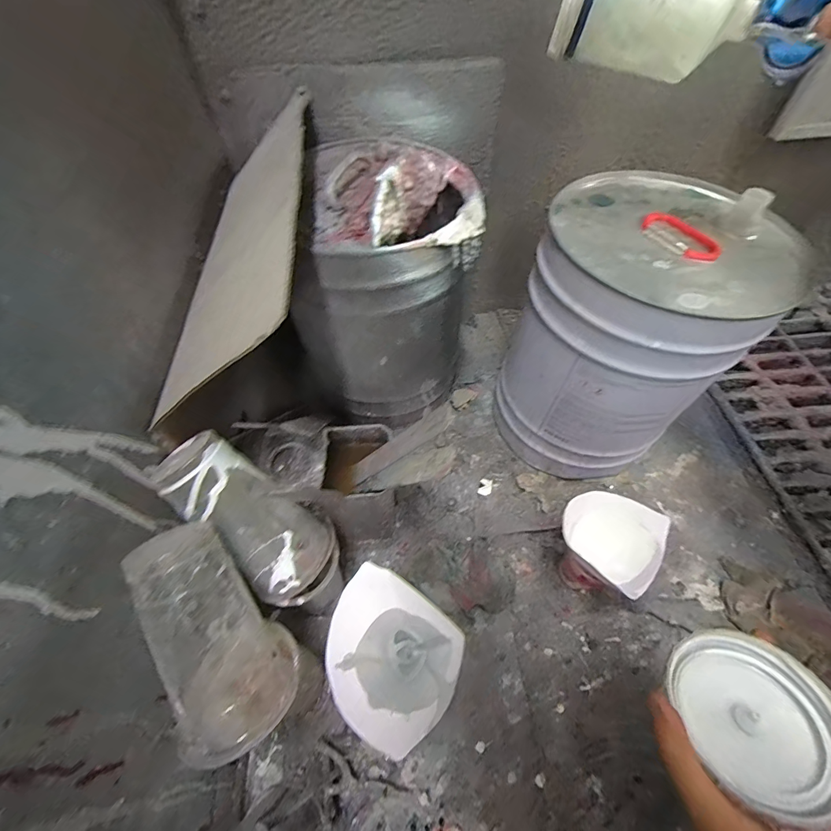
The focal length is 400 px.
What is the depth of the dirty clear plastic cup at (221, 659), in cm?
31.3
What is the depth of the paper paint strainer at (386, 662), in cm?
36.7
